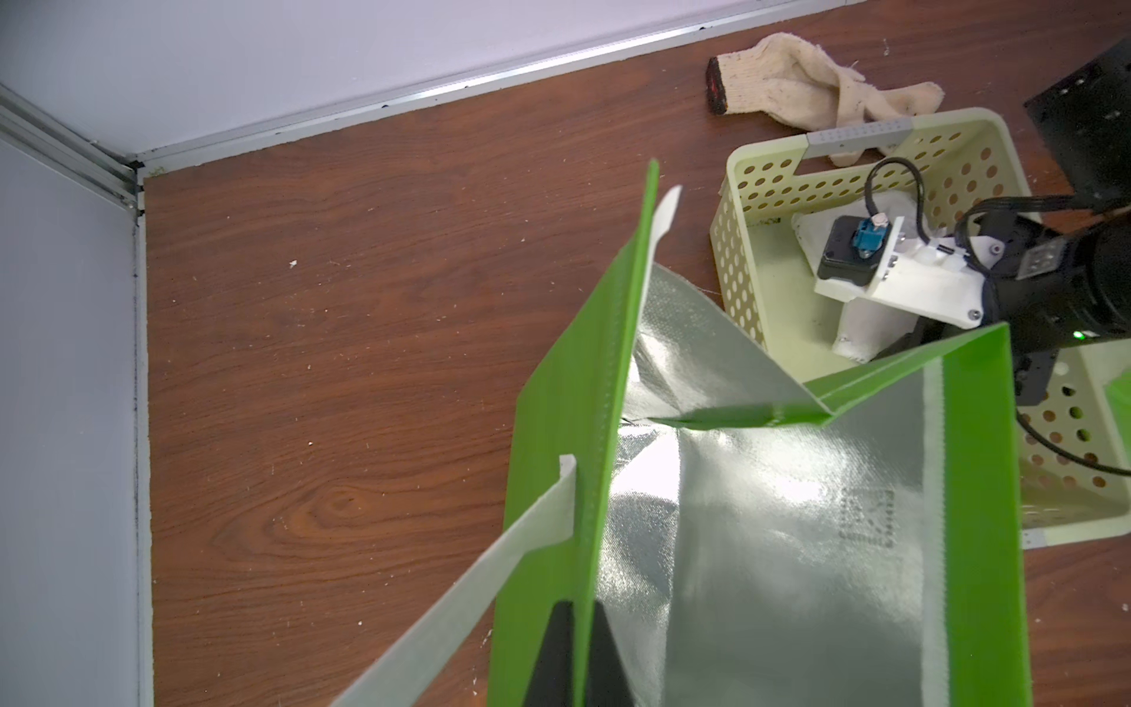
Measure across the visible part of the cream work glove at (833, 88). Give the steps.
Physical size: about 22.2 cm
Edge pixels: (708, 65), (938, 108)
Size in the image = sqrt((938 - 708)^2 + (108 - 65)^2) = 234 px
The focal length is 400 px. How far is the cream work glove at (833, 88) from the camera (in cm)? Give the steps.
Depth = focal length * physical size / size in the image = 400 * 22.2 / 234 = 37.9 cm
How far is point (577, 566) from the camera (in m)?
0.091
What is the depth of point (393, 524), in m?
0.355
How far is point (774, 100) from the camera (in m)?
0.400
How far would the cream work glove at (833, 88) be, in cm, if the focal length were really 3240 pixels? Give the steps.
Depth = focal length * physical size / size in the image = 3240 * 22.2 / 234 = 307.4 cm
